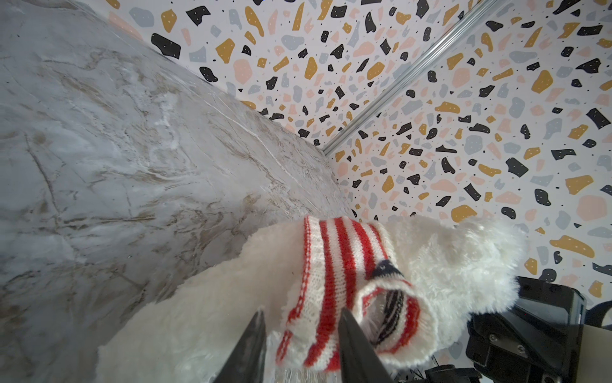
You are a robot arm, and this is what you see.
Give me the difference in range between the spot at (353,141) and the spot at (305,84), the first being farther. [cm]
approximately 24.3 centimetres
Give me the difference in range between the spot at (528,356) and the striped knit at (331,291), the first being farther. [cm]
approximately 6.7 centimetres
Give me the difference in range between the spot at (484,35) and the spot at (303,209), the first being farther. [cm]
approximately 15.9 centimetres
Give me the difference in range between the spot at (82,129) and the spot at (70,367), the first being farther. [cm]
approximately 9.6 centimetres
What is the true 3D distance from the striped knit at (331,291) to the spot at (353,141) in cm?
approximately 89.4 centimetres
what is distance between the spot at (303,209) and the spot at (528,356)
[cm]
approximately 43.0 centimetres
